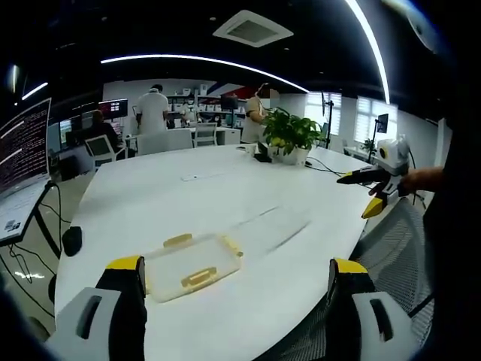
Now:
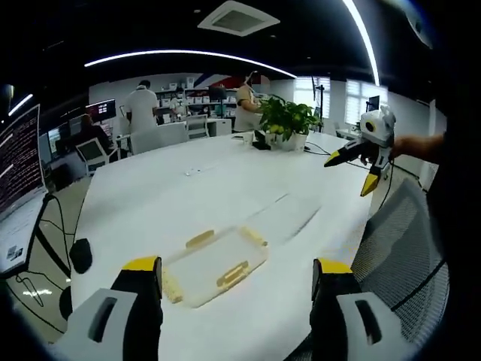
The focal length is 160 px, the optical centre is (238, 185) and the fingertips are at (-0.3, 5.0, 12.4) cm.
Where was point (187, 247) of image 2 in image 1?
[164, 246]
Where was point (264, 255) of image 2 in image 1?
[237, 264]
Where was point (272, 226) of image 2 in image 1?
[254, 237]
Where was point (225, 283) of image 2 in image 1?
[191, 284]
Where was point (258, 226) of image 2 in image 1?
[239, 236]
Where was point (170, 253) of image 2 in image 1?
[151, 251]
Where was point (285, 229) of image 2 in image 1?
[267, 241]
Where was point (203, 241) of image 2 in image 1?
[180, 243]
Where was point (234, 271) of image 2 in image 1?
[199, 274]
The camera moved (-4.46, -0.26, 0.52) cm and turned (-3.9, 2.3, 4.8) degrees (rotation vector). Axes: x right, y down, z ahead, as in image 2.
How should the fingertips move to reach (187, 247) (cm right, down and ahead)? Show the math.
Match in image 1: (164, 246)
Lens distortion: too large to triangulate
Depth by eye: about 25.9 cm
Right of the camera: about -9.0 cm
Down from the camera: about 10.9 cm
Offset = (right, down, depth) - fingertips = (-9.0, 10.9, 25.9) - (-0.3, 5.0, 12.4) = (-8.7, 5.9, 13.5) cm
Would closing now pinch that exact spot? no
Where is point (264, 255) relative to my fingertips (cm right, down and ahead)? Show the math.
Match in image 1: (237, 264)
Lens distortion: small
Corrected for the turn = (237, 264) rotated by (3.9, -2.3, -4.8) degrees = (237, 251)
Disparity in x = 237 - 264 = -27 px
Pixels from centre = 237 - 238 = -1 px
Depth = (focal length * move right - pixels from centre * move ahead) / disparity = (160 * (-4.46) - (-1) * 0.52) / (-27) = (-713.6 - (-0.52)) / (-27) = -713.08 / (-27) = 26.4 cm
Right of the camera: about 4.7 cm
Down from the camera: about 12.5 cm
Offset = (right, down, depth) - fingertips = (4.7, 12.5, 26.4) - (-0.3, 5.0, 12.4) = (5.0, 7.5, 14.0) cm
Would closing now pinch that exact spot? no
